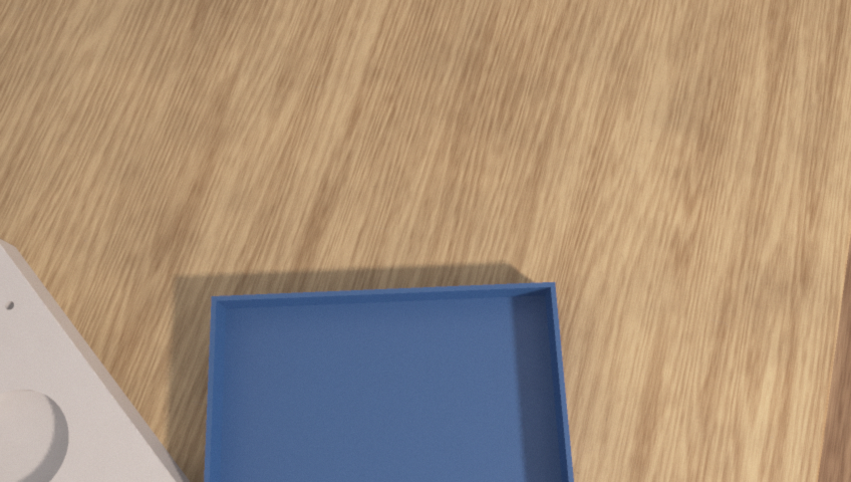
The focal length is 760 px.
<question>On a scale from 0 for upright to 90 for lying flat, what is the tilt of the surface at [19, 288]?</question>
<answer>~90 deg.</answer>
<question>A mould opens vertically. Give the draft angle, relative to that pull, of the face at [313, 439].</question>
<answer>~90 deg.</answer>
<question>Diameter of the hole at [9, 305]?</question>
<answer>~0.004 meters.</answer>
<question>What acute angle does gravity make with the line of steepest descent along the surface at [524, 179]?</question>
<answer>~90 deg.</answer>
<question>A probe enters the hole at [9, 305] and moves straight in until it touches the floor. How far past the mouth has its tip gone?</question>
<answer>~0.004 meters.</answer>
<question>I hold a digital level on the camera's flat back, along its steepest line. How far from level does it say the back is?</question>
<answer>~17 deg.</answer>
